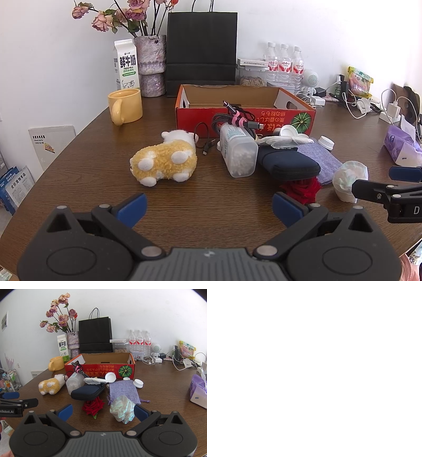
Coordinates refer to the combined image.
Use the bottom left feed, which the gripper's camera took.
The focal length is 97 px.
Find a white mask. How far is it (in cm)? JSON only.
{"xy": [95, 381], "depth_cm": 28.2}
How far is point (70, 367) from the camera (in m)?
0.437
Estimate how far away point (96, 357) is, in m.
0.626
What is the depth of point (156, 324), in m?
0.606
